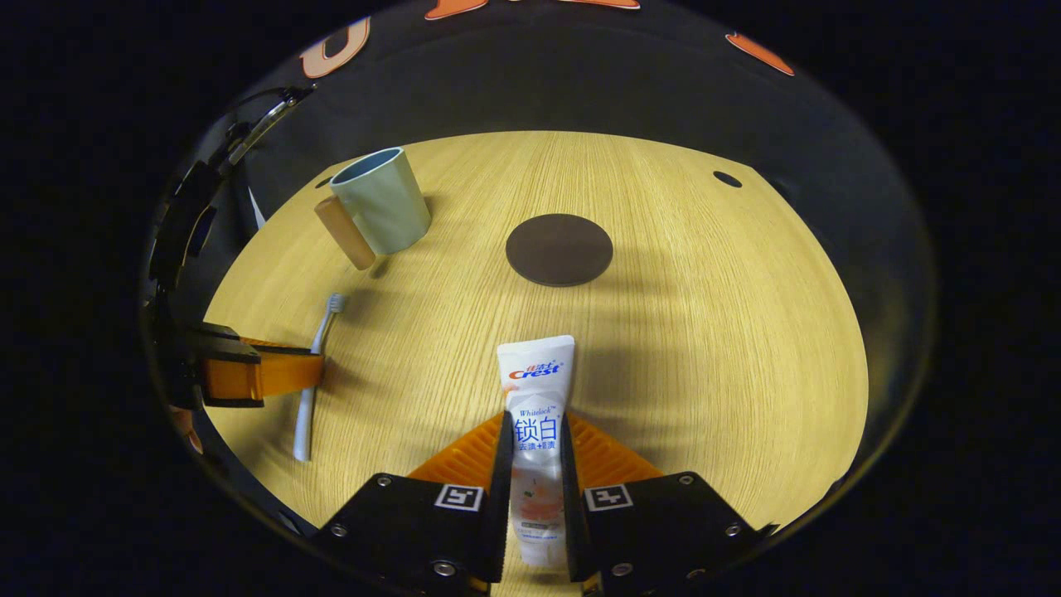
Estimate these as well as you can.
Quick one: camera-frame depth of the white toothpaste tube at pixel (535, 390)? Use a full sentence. Looking through the camera, the white toothpaste tube at pixel (535, 390) is about 14.1 cm away.
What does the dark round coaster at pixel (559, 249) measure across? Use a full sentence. The dark round coaster at pixel (559, 249) has a width of 8.5 cm.
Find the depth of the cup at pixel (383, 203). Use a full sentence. The distance from the camera to the cup at pixel (383, 203) comes out to 17.6 cm.
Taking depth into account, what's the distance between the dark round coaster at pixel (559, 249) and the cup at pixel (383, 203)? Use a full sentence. distance from the dark round coaster at pixel (559, 249) to the cup at pixel (383, 203) is roughly 15.2 cm
